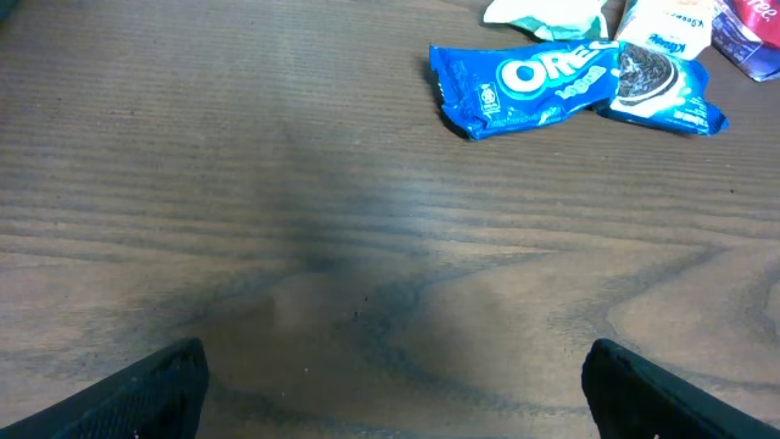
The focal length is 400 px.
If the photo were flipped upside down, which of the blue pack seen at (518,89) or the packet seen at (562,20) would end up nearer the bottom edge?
The packet.
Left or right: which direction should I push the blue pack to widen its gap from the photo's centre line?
Right.
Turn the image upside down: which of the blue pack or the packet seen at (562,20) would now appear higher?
The blue pack.
